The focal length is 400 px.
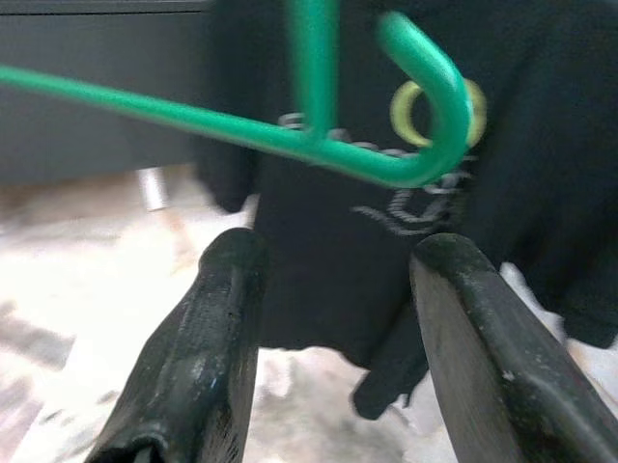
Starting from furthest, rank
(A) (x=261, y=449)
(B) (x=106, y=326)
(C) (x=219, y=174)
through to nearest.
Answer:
1. (B) (x=106, y=326)
2. (A) (x=261, y=449)
3. (C) (x=219, y=174)

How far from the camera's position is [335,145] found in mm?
93

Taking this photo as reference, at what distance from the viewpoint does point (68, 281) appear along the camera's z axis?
94.7cm

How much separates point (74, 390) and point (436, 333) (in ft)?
3.00

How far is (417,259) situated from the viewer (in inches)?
4.01

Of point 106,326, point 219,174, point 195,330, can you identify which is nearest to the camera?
point 195,330

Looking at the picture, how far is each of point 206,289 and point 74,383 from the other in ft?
2.98

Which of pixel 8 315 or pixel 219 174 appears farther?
pixel 8 315

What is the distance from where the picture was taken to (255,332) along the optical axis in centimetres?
8.3

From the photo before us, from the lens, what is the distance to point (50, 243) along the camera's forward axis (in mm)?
1018

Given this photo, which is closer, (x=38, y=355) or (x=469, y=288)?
(x=469, y=288)

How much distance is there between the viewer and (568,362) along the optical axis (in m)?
0.06

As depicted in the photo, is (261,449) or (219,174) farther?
(261,449)

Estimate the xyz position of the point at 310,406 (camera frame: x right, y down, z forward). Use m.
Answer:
(-0.007, 0.362, 0.804)

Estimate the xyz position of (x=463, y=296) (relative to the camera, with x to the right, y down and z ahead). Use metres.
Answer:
(0.028, 0.012, 0.073)

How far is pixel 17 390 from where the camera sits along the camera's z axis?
779 mm

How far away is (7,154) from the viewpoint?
0.81 meters

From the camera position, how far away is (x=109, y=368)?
0.82m

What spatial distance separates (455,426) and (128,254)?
3.485 feet

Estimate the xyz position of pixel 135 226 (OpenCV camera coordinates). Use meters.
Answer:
(-0.486, -0.009, 1.077)

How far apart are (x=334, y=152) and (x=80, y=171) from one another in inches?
37.05

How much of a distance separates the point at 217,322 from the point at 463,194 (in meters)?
0.32

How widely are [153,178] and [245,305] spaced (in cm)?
105.1
